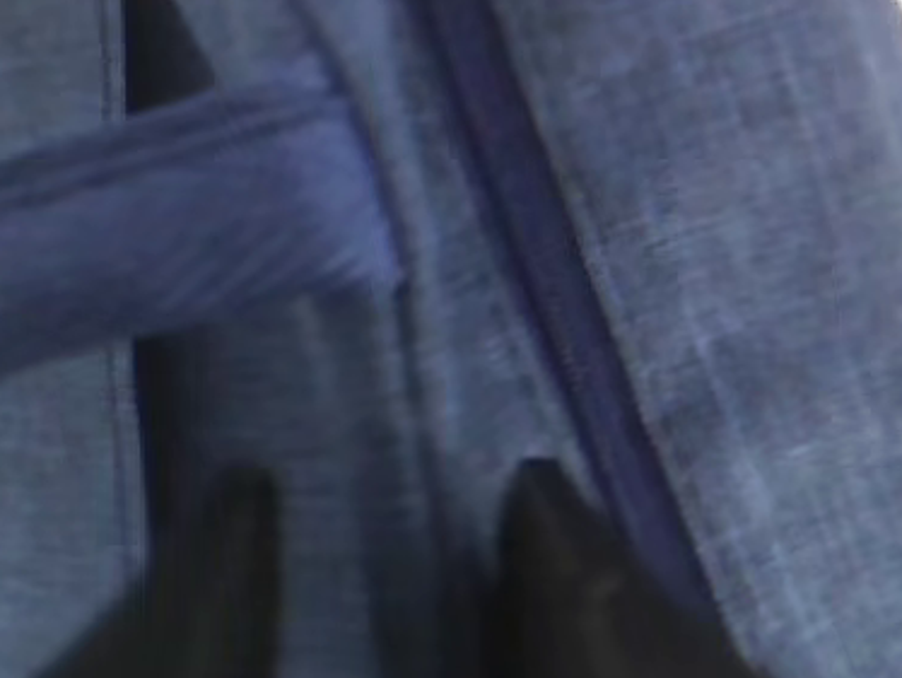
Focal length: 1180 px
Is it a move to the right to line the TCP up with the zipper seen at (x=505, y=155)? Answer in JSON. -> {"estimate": true}
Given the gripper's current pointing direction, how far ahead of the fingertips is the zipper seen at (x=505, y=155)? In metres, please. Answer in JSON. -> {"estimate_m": 0.007}
